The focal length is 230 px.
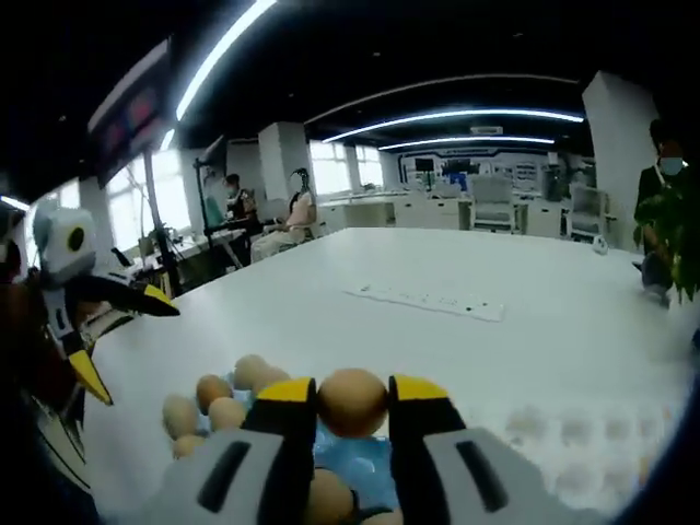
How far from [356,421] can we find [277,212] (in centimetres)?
460.2

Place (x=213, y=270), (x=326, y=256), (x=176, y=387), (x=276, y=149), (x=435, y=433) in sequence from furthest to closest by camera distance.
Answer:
(x=276, y=149) > (x=213, y=270) > (x=326, y=256) > (x=176, y=387) > (x=435, y=433)

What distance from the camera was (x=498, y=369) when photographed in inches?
7.92

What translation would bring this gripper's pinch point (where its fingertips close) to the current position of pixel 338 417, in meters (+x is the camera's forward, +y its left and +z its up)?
(-0.036, 0.018, -0.013)

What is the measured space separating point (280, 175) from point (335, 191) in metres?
2.02

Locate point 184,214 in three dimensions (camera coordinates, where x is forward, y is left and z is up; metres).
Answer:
(3.357, 3.150, 1.040)

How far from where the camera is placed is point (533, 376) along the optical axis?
0.564ft

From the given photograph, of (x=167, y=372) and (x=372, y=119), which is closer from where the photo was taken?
(x=167, y=372)

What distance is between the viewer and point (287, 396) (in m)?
0.08

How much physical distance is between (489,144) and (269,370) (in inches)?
286.63

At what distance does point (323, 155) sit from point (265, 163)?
1825mm

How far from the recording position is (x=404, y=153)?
6.28 meters

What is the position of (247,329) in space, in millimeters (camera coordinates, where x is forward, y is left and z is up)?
(353, 179, -101)

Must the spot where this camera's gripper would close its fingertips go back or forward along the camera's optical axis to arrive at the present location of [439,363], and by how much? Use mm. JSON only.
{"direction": "forward", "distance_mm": 106}

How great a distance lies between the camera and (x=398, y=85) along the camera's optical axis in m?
2.73

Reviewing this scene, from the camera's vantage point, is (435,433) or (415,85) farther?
(415,85)

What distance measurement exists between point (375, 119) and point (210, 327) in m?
5.40

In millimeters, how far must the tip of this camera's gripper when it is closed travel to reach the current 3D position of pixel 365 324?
209

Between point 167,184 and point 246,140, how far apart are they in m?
1.97

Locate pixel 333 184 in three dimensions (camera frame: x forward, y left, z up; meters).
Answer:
(5.603, 0.512, 2.217)

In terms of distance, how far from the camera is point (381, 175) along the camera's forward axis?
6387 mm

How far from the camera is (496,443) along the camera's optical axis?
47mm

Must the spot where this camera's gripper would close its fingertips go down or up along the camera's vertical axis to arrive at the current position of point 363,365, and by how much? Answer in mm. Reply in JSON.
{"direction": "down", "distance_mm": 56}

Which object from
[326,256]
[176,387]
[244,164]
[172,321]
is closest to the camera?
[176,387]

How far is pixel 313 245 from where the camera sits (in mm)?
875

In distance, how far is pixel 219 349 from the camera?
0.992 ft

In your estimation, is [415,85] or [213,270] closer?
[213,270]
